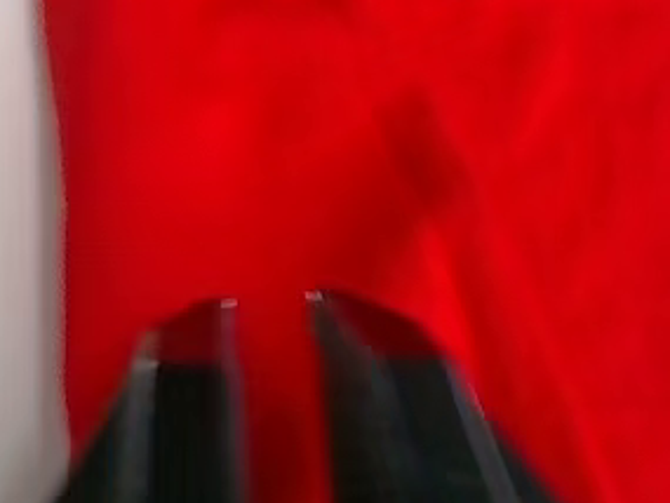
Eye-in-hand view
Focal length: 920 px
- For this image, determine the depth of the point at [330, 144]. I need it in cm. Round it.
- 14 cm
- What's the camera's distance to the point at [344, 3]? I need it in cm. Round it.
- 15 cm
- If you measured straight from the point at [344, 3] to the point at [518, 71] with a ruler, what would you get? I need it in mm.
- 30 mm
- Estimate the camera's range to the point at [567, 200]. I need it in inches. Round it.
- 6 in
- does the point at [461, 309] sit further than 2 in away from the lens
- Yes
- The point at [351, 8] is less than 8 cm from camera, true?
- No
